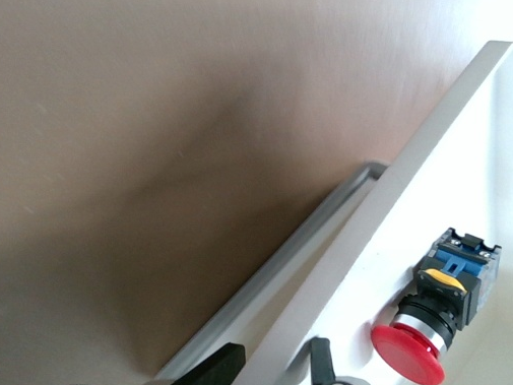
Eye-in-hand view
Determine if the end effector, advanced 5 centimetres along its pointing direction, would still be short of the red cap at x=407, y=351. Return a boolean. false
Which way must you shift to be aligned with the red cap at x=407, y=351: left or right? right
